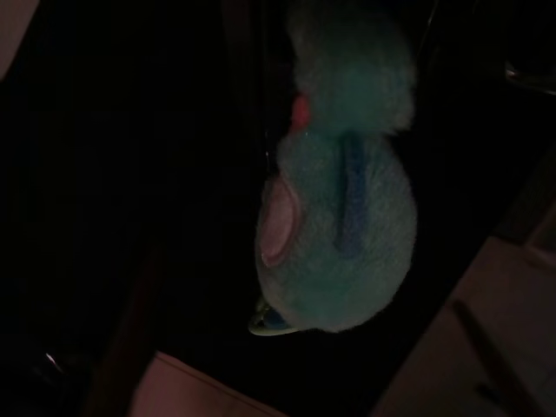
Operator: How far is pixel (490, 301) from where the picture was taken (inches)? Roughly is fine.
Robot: 32 in.
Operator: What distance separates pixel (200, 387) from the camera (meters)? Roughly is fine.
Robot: 0.85 m.
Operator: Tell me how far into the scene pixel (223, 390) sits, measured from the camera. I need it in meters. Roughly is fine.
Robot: 0.84 m.
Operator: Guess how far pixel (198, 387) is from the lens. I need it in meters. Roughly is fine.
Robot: 0.85 m.
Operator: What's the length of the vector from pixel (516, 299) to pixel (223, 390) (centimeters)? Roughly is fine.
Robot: 74 cm.
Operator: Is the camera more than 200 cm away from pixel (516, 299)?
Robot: No.
